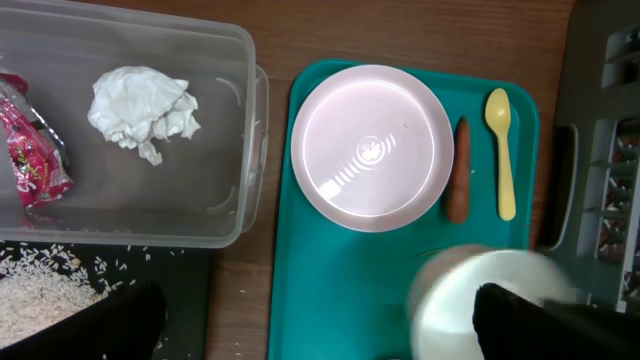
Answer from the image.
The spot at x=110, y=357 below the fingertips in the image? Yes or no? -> Yes.
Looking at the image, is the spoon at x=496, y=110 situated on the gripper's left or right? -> Right.
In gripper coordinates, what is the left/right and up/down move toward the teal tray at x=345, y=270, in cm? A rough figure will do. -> 3 cm right / 19 cm down.
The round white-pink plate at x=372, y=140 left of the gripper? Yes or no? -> No.
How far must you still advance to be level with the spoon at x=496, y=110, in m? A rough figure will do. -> Around 0.31 m.
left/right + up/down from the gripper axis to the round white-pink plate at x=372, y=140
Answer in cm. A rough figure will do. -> 6 cm right / 5 cm down.
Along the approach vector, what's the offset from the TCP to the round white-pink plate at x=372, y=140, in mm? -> Around 293 mm.
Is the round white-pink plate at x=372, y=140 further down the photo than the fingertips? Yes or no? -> No.
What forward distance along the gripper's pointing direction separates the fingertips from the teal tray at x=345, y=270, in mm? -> Around 226 mm.
